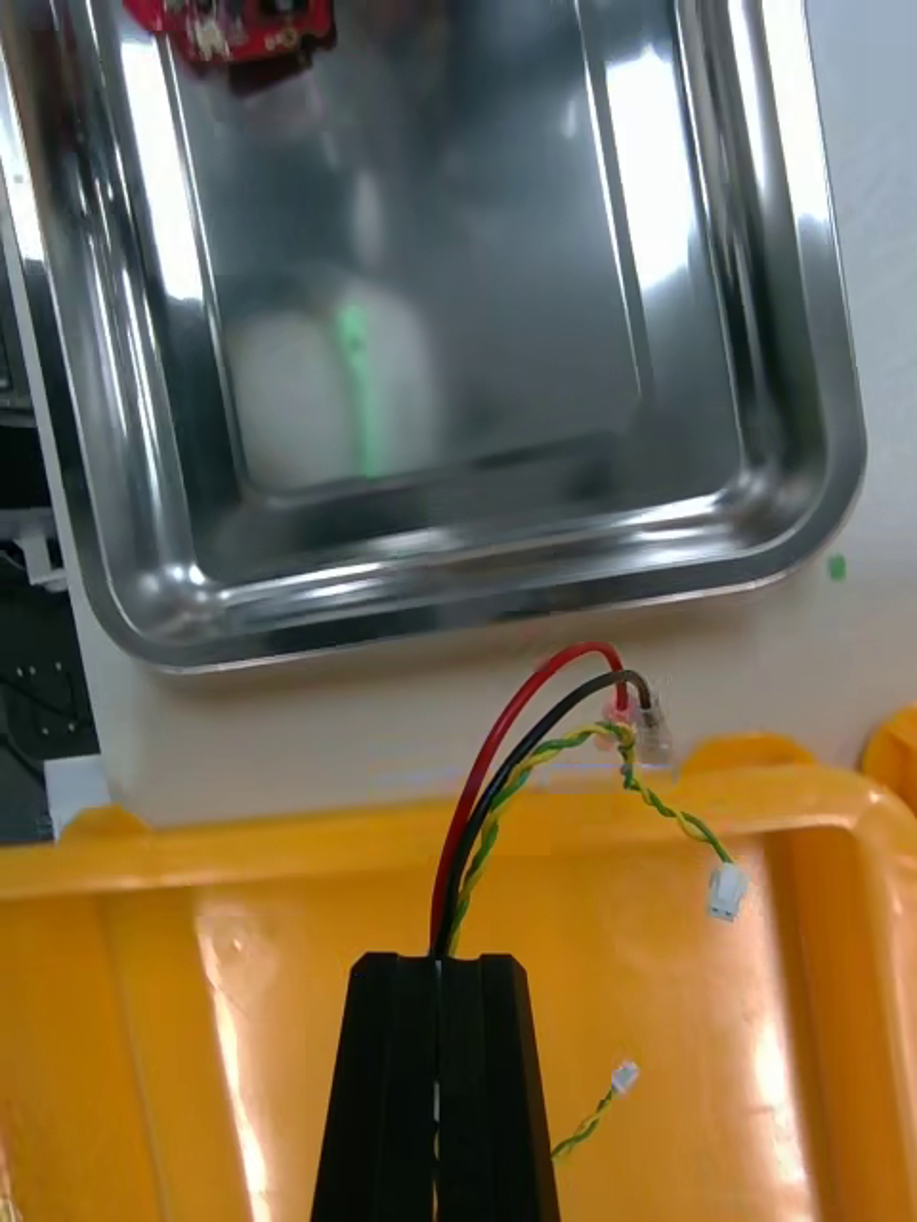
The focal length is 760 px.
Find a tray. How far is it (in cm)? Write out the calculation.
Location: (803, 478)
Opposite edges: (59, 343), (836, 231)
Size in the image = sqrt((836 - 59)**2 + (343 - 231)**2) = 785 px
Actual size ~ 25.2 cm
Distance = focal length * actual size / size in the image = 760 * 25.2 / 785 = 24.4 cm
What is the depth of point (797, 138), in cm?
21.0
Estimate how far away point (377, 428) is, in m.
0.27
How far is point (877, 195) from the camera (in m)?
0.23
